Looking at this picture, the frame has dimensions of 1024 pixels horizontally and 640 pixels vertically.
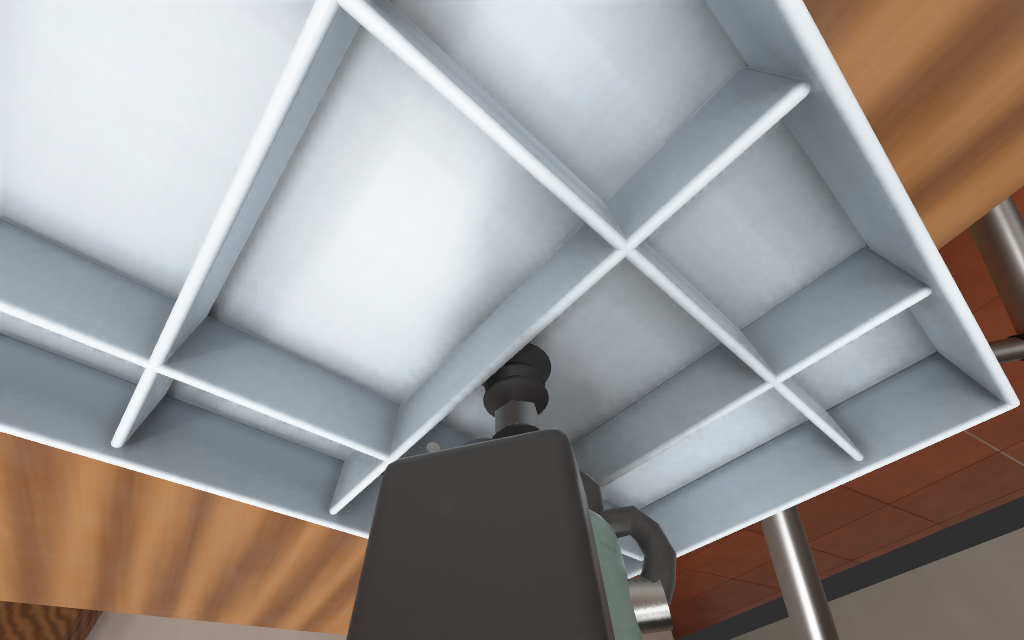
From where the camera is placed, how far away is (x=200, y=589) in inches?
14.38

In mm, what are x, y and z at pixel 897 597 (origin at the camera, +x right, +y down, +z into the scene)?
(2484, 1788, 2634)

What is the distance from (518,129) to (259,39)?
5.2 centimetres

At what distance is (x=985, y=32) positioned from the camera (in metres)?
0.133

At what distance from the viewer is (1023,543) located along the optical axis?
228.4 cm

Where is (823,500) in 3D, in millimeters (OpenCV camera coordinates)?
(1506, 873, 1977)

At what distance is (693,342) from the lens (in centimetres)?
13.2

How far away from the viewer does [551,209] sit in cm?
10.2

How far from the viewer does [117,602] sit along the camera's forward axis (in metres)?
0.373

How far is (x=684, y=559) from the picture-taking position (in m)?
2.323

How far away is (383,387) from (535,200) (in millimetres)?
80

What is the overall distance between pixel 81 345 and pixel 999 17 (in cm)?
30.1

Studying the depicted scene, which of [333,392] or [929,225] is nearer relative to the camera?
[333,392]

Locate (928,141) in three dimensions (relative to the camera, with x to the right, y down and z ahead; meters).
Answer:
(0.157, -0.067, 0.154)

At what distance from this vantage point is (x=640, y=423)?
0.460ft

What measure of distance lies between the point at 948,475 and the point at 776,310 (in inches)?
107.24

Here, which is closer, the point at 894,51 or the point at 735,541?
the point at 894,51

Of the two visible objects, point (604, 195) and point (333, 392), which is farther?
point (333, 392)

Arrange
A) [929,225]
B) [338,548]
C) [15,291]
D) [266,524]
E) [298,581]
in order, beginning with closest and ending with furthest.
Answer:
[15,291]
[929,225]
[266,524]
[338,548]
[298,581]

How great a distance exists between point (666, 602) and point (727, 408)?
0.062m

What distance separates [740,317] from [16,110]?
182 mm

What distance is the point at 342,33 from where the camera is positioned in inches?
2.71

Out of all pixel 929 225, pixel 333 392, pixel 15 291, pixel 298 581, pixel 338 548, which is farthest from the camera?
pixel 298 581
